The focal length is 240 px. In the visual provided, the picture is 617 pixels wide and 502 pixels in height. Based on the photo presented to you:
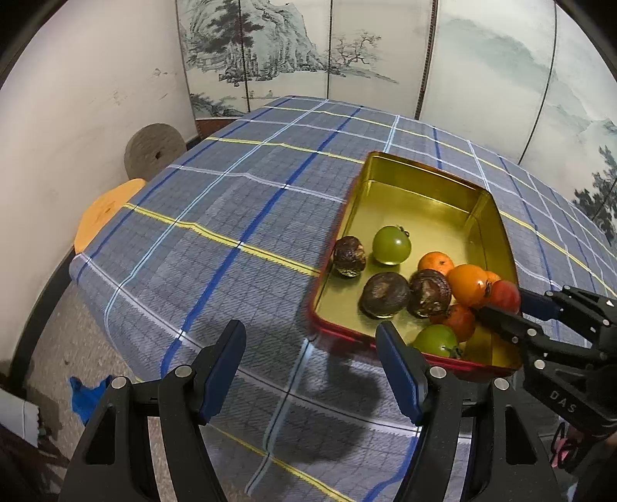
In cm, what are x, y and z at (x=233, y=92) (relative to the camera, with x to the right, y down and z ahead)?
(-46.2, -102.4, 111.6)

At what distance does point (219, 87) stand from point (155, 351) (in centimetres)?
154.6

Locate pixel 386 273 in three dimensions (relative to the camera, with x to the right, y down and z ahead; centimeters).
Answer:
(6.4, 1.0, 18.8)

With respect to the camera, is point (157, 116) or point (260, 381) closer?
point (260, 381)

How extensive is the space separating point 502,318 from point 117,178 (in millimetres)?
1684

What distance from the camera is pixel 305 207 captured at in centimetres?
27.3

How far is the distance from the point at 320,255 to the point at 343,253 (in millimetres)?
43

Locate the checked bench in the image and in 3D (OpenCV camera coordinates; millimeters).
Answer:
(231, 216), at (-90, -52, 264)

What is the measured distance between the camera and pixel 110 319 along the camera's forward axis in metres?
0.18

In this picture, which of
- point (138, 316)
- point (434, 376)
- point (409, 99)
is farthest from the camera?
point (409, 99)

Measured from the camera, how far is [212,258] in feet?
0.75

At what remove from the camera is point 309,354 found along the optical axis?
0.568 ft

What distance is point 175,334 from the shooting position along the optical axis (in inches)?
6.97

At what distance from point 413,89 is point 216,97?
117.8cm

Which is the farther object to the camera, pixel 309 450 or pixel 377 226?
pixel 377 226

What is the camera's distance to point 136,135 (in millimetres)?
983

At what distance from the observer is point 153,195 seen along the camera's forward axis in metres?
0.30

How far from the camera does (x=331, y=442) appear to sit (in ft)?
0.43
